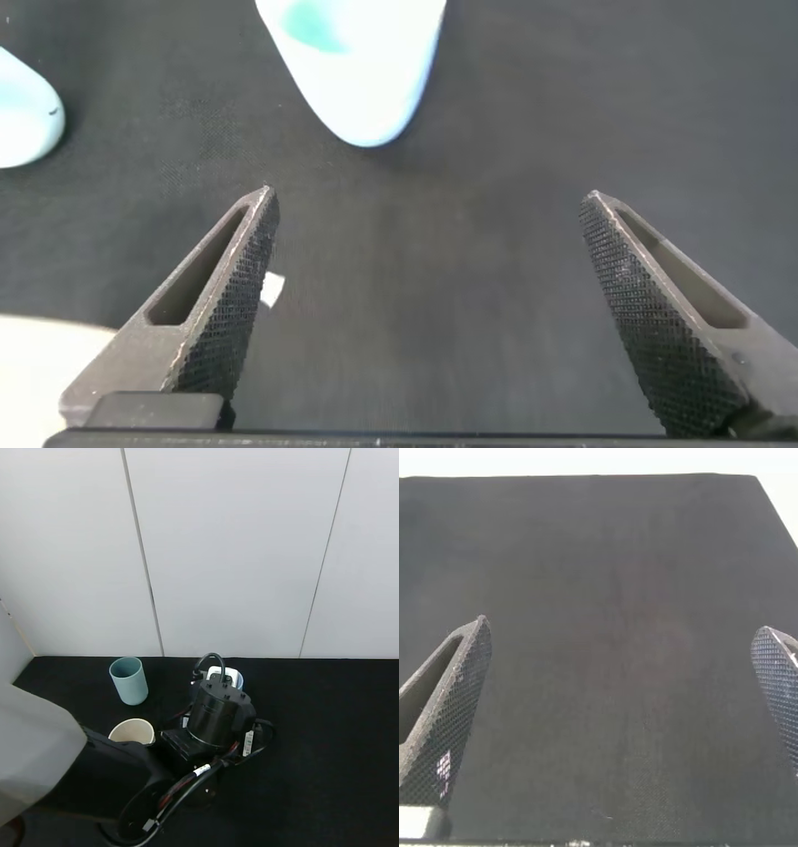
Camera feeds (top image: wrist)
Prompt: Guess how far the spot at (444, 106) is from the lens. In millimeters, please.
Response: 252 millimeters

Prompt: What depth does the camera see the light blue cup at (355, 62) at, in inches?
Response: 5.7 inches

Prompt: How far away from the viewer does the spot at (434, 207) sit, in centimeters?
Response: 23.3 centimeters

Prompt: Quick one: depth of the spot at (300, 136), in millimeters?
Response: 247 millimeters

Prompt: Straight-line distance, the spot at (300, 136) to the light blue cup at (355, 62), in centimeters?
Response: 11.0 centimeters

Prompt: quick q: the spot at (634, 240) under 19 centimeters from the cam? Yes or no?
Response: Yes

